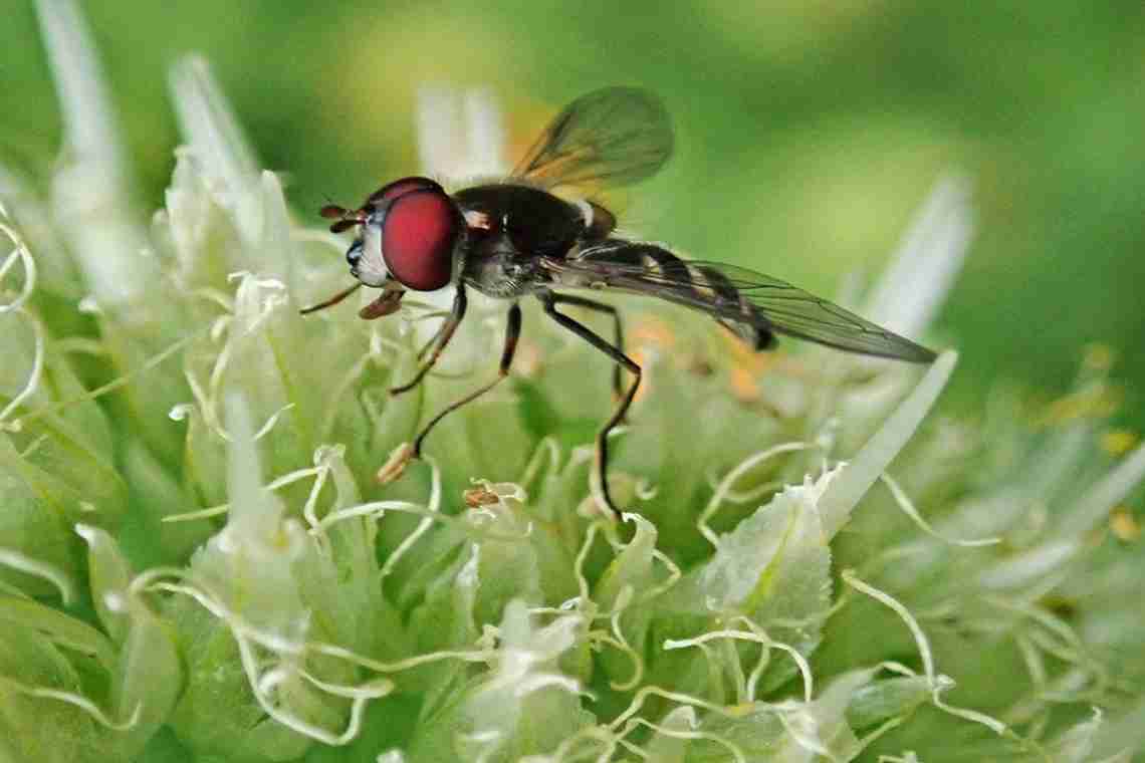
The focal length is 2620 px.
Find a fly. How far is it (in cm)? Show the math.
Pixel: (573, 252)
Endpoints: (320, 211), (934, 357)
Span in pixels = sqrt((934 - 320)^2 + (357 - 211)^2) = 631 px
Actual span: about 1.1 cm
Distance = focal length * actual span / span in pixels = 2620 * 1.1 / 631 = 4.6 cm
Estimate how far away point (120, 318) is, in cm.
4.4
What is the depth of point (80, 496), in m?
0.041
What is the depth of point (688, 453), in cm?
4.6
